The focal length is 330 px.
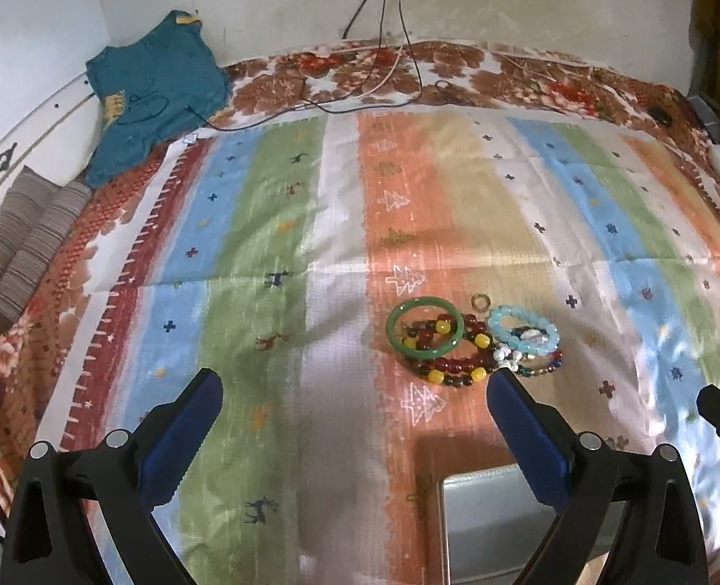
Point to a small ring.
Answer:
(479, 301)

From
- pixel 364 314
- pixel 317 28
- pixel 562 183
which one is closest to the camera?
pixel 364 314

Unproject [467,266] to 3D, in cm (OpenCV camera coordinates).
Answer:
(12.0, -2.8, 34.8)

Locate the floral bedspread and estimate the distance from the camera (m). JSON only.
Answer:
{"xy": [508, 74], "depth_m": 0.649}

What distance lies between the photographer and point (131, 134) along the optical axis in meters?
0.552

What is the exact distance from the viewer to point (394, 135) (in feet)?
1.684

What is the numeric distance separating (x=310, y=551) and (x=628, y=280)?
45.5 cm

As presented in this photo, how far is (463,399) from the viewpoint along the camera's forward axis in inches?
10.55

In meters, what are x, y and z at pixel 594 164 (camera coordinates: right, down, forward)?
(0.448, -0.238, 0.468)

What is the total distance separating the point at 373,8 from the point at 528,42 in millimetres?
475

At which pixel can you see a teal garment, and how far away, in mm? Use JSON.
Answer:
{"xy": [157, 90], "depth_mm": 589}

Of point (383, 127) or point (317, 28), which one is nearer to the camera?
point (383, 127)

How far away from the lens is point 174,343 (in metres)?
0.312

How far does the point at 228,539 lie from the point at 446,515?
17.4 cm

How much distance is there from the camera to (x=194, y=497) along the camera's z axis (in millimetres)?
213

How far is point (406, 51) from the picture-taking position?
705 mm

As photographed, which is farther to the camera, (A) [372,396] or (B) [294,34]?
(B) [294,34]

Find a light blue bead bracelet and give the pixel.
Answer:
[522, 330]

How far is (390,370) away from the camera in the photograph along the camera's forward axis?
0.935 feet

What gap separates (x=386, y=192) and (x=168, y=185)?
0.388 meters

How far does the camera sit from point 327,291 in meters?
0.338

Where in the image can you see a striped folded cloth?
[19, 245]

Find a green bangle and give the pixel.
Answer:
(424,328)
